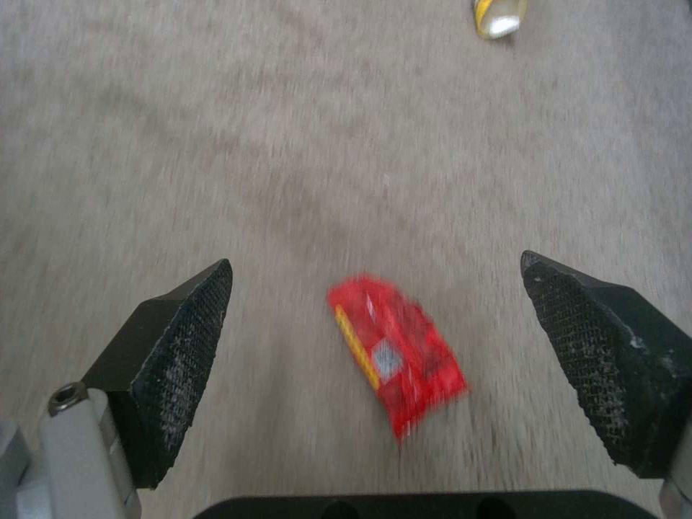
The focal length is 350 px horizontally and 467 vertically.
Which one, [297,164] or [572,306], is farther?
[297,164]

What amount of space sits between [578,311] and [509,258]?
6.64 inches

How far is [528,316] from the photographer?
9.53 inches

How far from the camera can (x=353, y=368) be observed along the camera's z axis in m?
0.21

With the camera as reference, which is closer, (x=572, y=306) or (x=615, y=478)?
(x=572, y=306)

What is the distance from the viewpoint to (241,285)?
0.685ft

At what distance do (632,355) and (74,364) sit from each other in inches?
8.92

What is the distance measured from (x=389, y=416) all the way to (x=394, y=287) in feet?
0.20

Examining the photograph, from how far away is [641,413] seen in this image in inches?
3.12

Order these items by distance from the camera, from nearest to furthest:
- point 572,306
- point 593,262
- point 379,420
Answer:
point 572,306 < point 379,420 < point 593,262

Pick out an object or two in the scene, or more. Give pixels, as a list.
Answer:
- floor (289, 144)
- yellow wrapper (499, 14)
- red wrapper (396, 360)

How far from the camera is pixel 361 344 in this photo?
0.21 meters

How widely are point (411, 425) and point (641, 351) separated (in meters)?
0.14

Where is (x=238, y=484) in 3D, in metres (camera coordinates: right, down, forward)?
(-0.055, 0.085, 0.174)

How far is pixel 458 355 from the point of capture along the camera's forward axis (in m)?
0.22

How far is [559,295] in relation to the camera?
4.21 inches

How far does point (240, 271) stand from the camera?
212mm

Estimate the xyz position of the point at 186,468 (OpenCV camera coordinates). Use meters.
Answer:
(-0.080, 0.078, 0.171)
